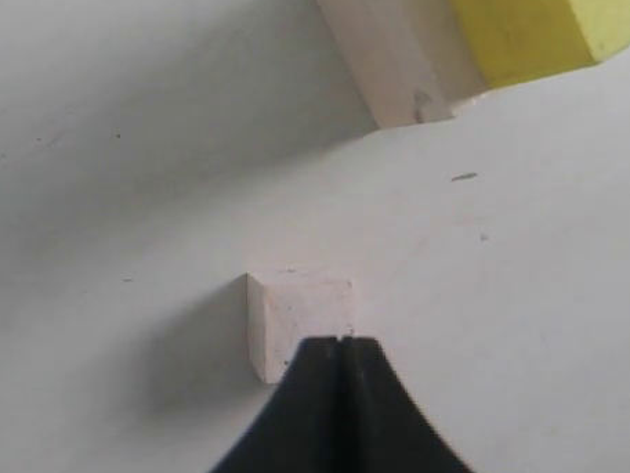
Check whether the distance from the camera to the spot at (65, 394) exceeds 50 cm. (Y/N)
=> N.
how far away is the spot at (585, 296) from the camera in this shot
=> 35 cm.
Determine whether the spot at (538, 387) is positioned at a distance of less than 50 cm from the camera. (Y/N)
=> Y.
